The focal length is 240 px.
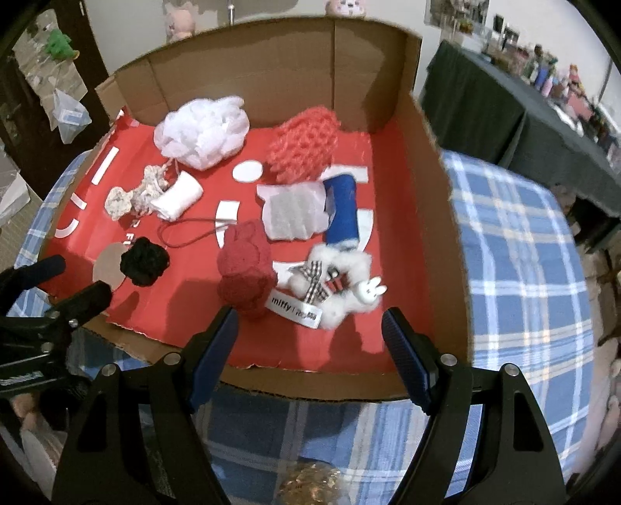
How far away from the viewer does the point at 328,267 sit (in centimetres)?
16.5

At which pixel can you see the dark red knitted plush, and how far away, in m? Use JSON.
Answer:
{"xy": [245, 272], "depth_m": 0.145}

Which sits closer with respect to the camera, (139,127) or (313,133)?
(313,133)

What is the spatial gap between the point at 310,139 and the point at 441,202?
11.7 cm

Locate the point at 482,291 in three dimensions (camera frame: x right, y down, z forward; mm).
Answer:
(147, 37, 162)

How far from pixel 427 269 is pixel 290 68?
22.3 centimetres

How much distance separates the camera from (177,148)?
0.19 meters

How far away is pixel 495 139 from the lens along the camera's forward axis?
44.8 cm

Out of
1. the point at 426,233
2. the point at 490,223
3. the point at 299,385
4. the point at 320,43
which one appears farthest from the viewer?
the point at 490,223

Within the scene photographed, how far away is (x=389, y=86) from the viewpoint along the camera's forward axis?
19.5 centimetres

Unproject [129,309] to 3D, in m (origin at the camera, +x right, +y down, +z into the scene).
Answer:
(-0.154, 0.053, 0.158)

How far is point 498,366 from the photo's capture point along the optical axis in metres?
0.13

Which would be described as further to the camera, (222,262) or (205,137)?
(205,137)

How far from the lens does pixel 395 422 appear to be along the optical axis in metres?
0.12

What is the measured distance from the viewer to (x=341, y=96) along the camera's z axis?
21.6 centimetres

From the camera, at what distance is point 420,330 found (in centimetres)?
12.8

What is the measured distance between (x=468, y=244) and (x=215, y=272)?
0.715 ft

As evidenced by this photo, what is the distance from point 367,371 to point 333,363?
0.077 feet
